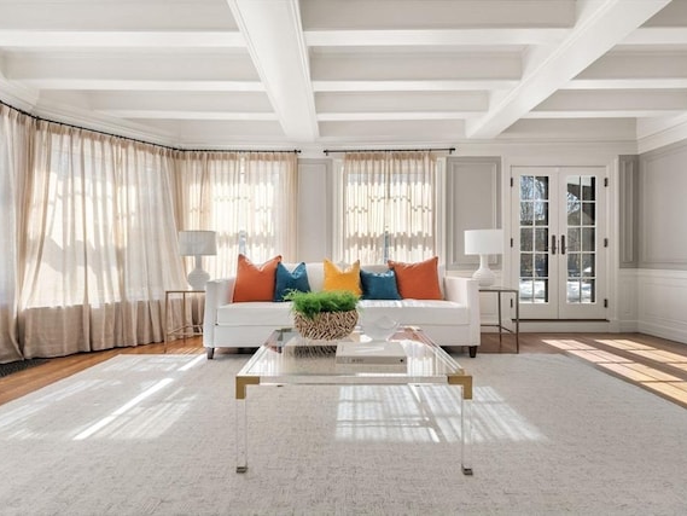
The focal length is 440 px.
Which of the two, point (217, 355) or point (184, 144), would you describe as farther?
point (184, 144)

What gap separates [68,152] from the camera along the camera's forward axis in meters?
4.10

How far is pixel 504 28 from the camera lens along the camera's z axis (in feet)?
9.12

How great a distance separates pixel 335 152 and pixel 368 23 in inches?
99.4

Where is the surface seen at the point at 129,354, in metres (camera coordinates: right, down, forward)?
(-1.97, 0.89, 4.00)

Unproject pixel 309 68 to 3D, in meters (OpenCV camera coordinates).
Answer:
(-0.27, -1.49, 3.43)

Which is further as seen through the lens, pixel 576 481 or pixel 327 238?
pixel 327 238

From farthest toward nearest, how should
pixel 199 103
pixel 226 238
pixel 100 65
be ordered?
pixel 226 238 > pixel 199 103 > pixel 100 65

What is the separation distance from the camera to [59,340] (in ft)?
12.9

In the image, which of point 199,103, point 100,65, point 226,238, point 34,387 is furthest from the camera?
point 226,238

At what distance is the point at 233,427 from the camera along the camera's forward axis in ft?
7.36

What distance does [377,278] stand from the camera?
4.31m

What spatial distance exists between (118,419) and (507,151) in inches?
191

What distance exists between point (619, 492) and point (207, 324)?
317 centimetres

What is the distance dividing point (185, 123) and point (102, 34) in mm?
2400

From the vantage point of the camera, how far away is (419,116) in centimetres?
452

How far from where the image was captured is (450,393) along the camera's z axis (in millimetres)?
2790

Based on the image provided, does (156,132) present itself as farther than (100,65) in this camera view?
Yes

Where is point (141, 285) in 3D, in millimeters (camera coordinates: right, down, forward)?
(-2137, 294, 4594)

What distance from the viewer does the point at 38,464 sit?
1.82m

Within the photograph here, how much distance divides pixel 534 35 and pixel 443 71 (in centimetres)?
83

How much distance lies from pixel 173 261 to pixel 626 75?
4.68 meters

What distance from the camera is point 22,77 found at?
3.51 metres
